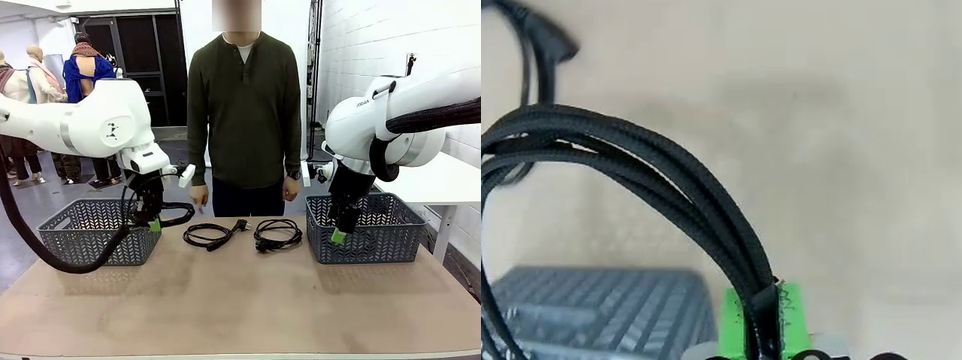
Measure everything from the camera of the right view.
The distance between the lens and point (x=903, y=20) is 280 mm.
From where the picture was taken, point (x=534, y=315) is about 309 mm away.
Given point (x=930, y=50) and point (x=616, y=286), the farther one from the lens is point (x=616, y=286).
